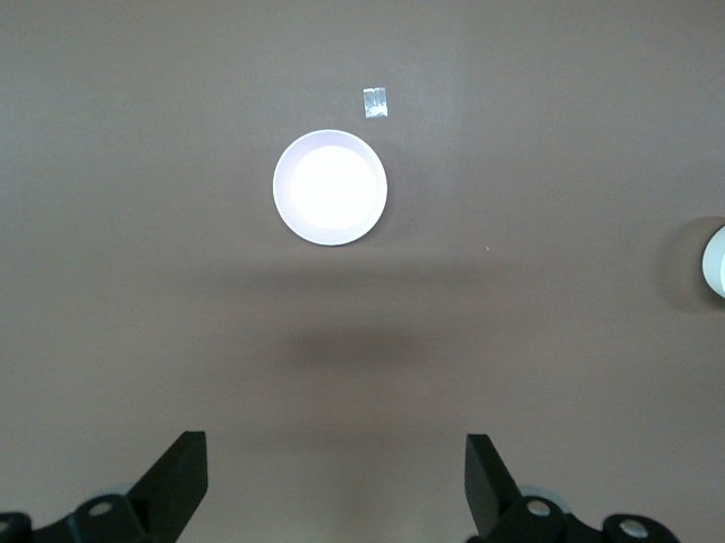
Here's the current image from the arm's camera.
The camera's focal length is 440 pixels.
[request] how far is it the spot at pixel column 454, row 503 to the spot at pixel column 165, row 201
(in cm) Answer in a sentence.
[reply] It comes to 53.4 cm.
[request] What depth does the camera see the spot at pixel column 18, row 439 at? (in cm) Tell me briefly.
[reply] Somewhere near 56.6 cm.
[request] Of the spot at pixel column 454, row 503 and the spot at pixel column 165, row 201, is the latter farther from the camera? Return a boolean.
[reply] False
[request] Kindly provide the distance between the spot at pixel column 265, row 388 and the spot at pixel column 356, row 434. (in cm) Tell me briefly.
[reply] Straight line: 13.1 cm.
[request] What's the depth to the spot at pixel column 265, row 388? (in cm) Tell me briefly.
[reply] Depth: 55.2 cm.
[request] Of the spot at pixel column 356, row 434 and the spot at pixel column 489, row 82, is the latter farther from the camera? Return a boolean.
[reply] False
